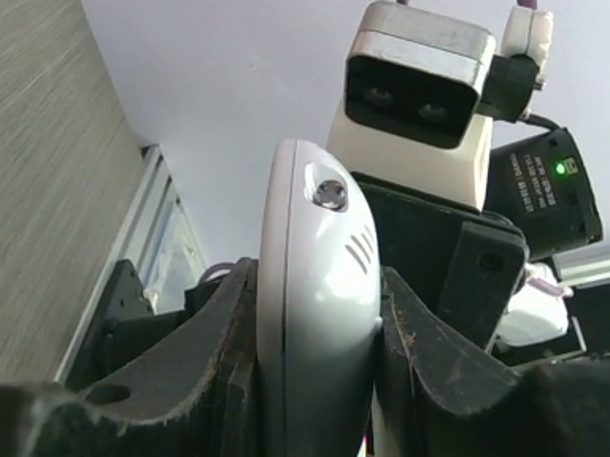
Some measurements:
1. camera to the remote at (315, 337) longer than camera to the surface at (251, 195)? (Y/N)
N
2. Tell me if the surface at (445, 353) is beyond 4 centimetres from the camera. (Y/N)
Y
3. How much farther from the camera is the surface at (100, 291) than the surface at (385, 49)? Tell me briefly.
by 32.7 centimetres
